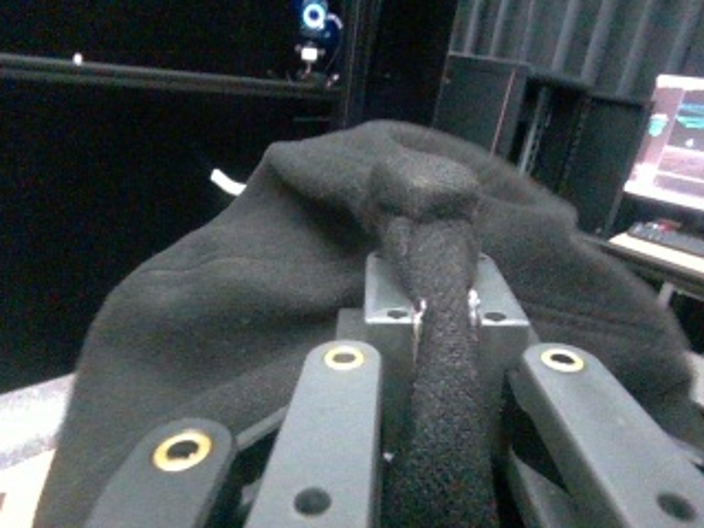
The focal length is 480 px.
Which of these two is further from the camera: the point located at column 243, row 287, pixel column 496, row 80? Return JSON.

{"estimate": "pixel column 496, row 80"}

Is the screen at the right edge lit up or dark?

The screen is lit up.

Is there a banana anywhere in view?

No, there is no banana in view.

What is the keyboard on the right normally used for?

It is normally used for typing on a computer.

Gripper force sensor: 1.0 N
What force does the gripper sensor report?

The gripper sensor reports 1.0 N.

